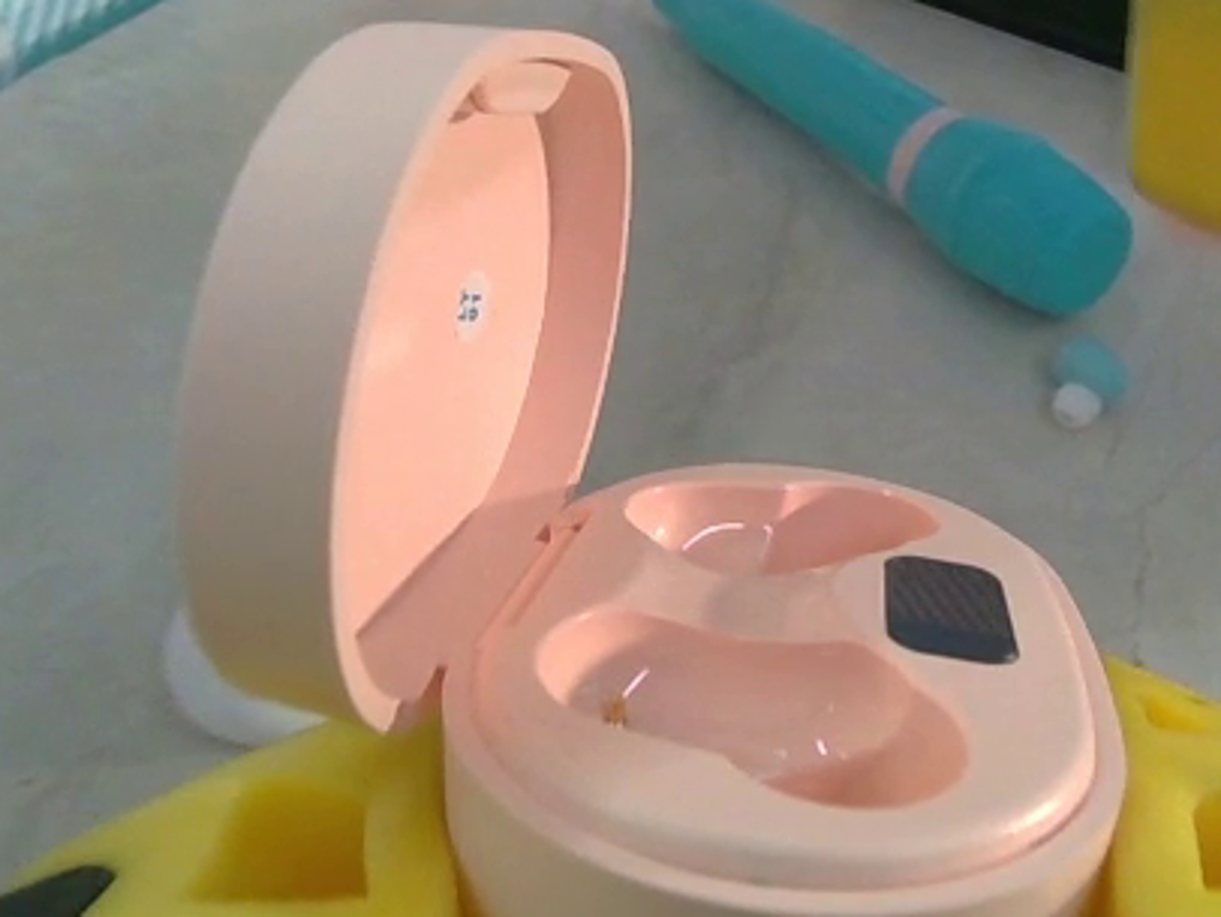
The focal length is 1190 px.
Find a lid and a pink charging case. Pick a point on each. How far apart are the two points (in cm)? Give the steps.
Lid: pixel (392, 365), depth: about 8.1 cm
Pink charging case: pixel (786, 744), depth: about 6.8 cm
Gap across the image: about 3.4 cm
Depth gap = 8.1 - 6.8 = 1.3 cm
Straight-line distance = sqrt(gap across the image^2 + depth gap^2) = sqrt(3.4^2 + 1.3^2) = 3.6 cm
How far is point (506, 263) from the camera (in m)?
0.10
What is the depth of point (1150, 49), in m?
0.12
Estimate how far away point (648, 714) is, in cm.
7.0
